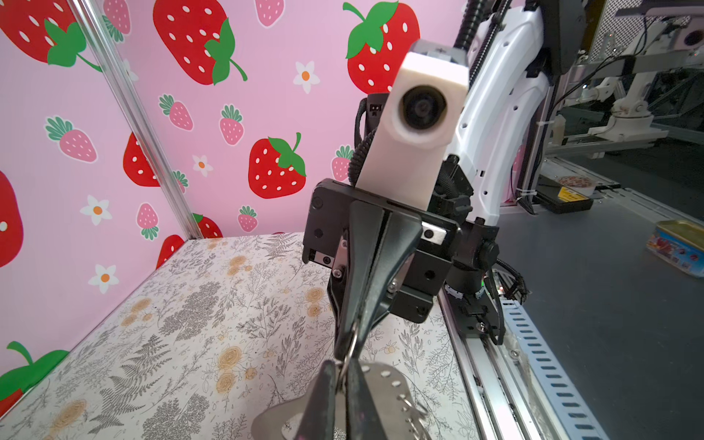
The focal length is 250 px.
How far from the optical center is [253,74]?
1.982ft

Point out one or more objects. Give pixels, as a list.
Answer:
- small metal ring (353, 341)

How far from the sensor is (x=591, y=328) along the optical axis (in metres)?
0.378

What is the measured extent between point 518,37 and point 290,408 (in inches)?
19.37

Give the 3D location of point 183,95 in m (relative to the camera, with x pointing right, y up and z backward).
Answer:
(-0.413, 0.333, -0.644)

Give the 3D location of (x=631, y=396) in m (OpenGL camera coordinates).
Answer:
(0.358, -0.190, -0.302)

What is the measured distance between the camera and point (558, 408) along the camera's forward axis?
0.990 ft

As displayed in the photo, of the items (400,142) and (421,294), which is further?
(421,294)

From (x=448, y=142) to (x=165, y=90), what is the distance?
2.592 ft

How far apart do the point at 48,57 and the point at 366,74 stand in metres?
0.666

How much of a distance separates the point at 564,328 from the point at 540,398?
0.429 feet

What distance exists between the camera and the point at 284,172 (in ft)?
2.359

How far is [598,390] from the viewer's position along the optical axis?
12.31 inches

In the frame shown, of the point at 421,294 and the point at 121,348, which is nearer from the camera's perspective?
the point at 421,294

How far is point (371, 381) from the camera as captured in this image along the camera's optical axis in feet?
1.159

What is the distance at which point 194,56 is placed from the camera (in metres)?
0.599

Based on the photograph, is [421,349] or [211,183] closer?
[421,349]

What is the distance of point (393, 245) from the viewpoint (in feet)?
0.432
